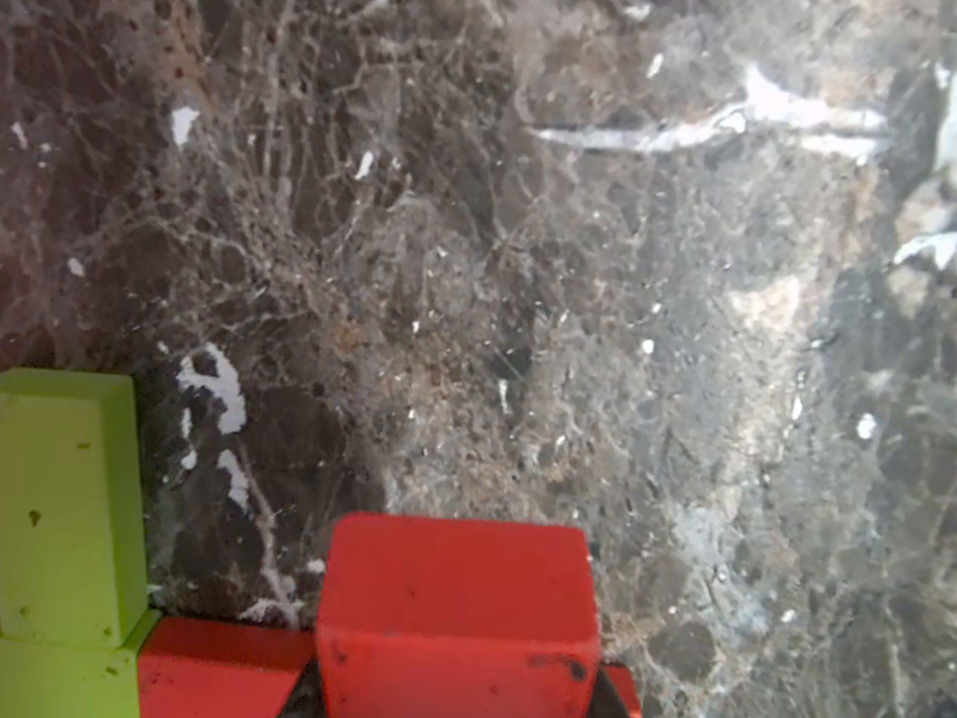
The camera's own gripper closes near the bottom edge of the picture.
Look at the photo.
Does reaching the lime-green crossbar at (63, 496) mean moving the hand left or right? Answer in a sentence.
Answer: In this image, the lime-green crossbar at (63, 496) sits on the gripper's left.
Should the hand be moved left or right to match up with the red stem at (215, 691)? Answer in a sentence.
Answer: To reach the red stem at (215, 691), the hand has to go left.
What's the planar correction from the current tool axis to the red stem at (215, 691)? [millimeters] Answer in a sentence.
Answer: The alignment correction needed for the red stem at (215, 691) in gripper coordinates is 57 mm to the left and 62 mm down.
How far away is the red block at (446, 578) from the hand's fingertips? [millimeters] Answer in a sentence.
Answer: The straight-line distance between the gripper tips and the red block at (446, 578) is 28 mm.
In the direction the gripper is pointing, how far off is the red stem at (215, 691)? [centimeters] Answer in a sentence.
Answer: The forward distance from the fingertips along the gripper's pointing direction to the red stem at (215, 691) is 4.3 cm.
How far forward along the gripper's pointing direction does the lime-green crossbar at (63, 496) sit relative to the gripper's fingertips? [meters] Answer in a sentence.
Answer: Projected onto the approach axis, the distance from the fingertips to the lime-green crossbar at (63, 496) comes to 0.054 m.
